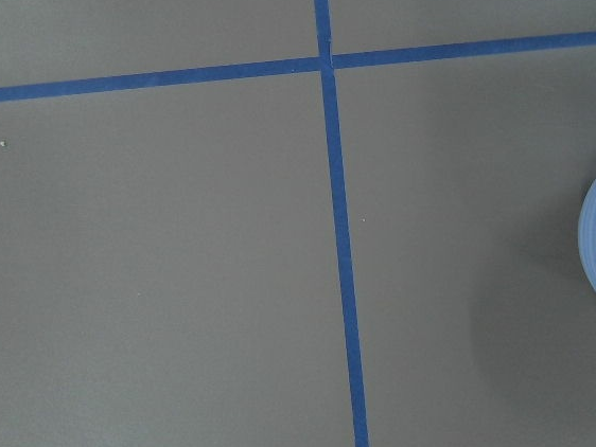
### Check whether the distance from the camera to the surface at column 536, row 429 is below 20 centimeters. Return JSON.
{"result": false}

